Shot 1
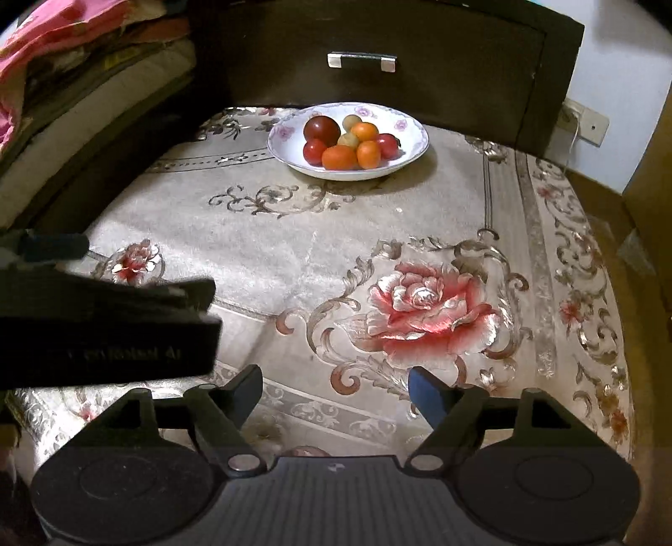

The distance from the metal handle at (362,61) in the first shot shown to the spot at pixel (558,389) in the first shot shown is 41 centimetres.
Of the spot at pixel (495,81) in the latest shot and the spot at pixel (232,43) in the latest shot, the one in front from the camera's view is the spot at pixel (495,81) in the latest shot.
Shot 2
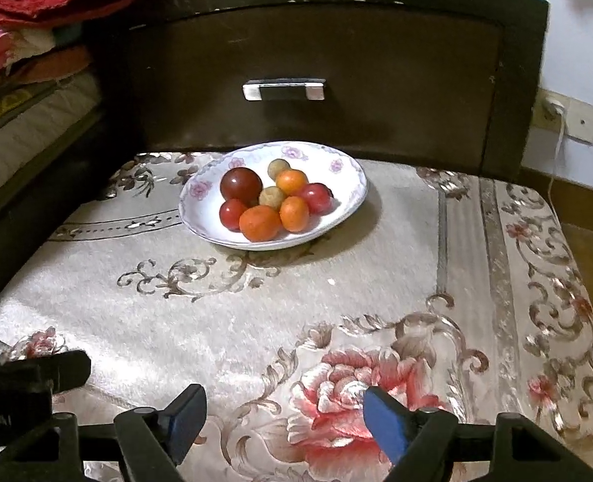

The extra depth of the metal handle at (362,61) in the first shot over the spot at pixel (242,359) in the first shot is 11 centimetres.
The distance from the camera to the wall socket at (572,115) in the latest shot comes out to 61 centimetres.
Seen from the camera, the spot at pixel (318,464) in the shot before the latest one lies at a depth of 6 centimetres.
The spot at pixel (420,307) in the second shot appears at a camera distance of 26 centimetres.
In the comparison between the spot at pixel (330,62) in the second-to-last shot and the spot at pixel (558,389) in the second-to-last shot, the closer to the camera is the spot at pixel (558,389) in the second-to-last shot.
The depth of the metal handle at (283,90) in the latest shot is 38 centimetres.
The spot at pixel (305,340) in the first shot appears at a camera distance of 21 centimetres.
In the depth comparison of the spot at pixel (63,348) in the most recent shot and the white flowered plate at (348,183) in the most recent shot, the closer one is the spot at pixel (63,348) in the most recent shot.
